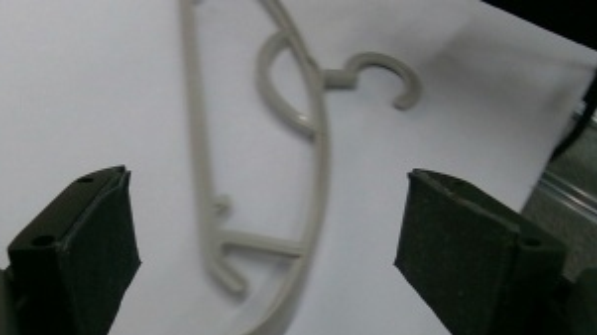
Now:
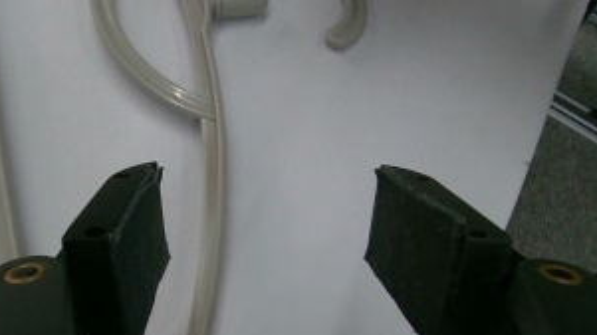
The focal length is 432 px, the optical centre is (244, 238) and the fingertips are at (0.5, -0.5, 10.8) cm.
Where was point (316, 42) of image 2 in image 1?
[386, 103]
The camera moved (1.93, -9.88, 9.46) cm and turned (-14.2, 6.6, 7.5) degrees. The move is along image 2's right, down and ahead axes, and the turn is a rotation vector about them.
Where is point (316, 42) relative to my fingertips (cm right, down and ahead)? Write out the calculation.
Match in image 1: (386, 103)
Lens distortion: small
Corrected for the turn = (386, 103) rotated by (14.2, -6.6, -7.5) degrees = (319, -37)
Shift in y = -37 − 42 = -79 px
Pixels from centre = -37 − 238 = -275 px
Depth = (focal length × move down − pixels from centre × move ahead) ÷ shift = (432 × (-9.88) − (-275) × 9.46) ÷ (-79) = (-4268.16 − (-2601.5)) ÷ (-79) = -1666.66 ÷ (-79) = 21.1 cm
Right of the camera = (x − centre x) × depth ÷ focal length = (316 − 244) × 21.1 ÷ 432 = 3.5 cm
Down from the camera = (y − centre y) × depth ÷ focal length = (42 − 238) × 21.1 ÷ 432 = -9.6 cm
Offset = (right, down, depth) − fingertips = (3.5, -9.6, 21.1) − (0.5, -0.5, 10.8) = (3.0, -9.1, 10.3) cm
Would closing now pinch that exact spot? no
